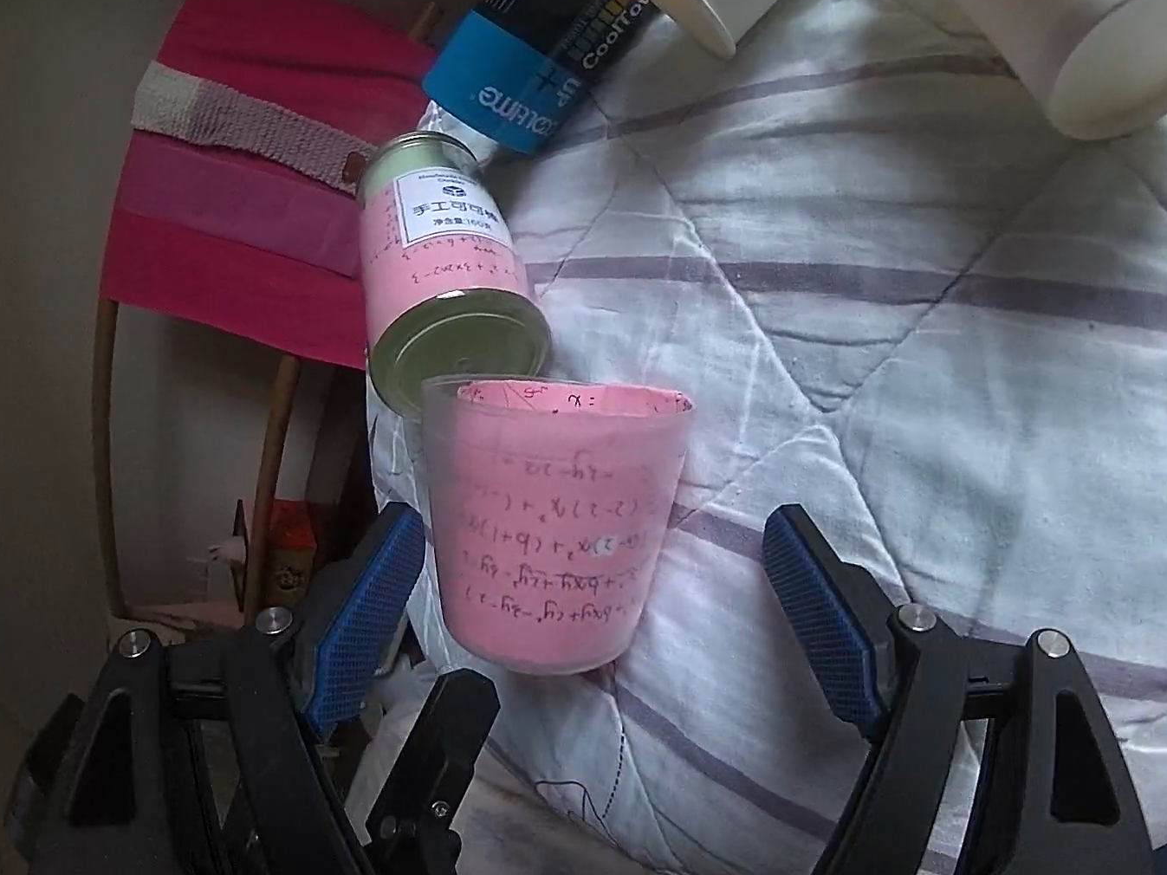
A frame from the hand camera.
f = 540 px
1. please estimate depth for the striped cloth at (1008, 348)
Close to 8.4 cm.
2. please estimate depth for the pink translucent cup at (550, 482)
Close to 10.6 cm.
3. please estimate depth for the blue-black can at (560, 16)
Close to 17.2 cm.
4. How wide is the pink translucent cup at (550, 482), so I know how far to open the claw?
The pink translucent cup at (550, 482): about 5.6 cm.
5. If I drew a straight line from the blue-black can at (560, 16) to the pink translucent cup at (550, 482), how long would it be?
That's roughly 17.2 cm.
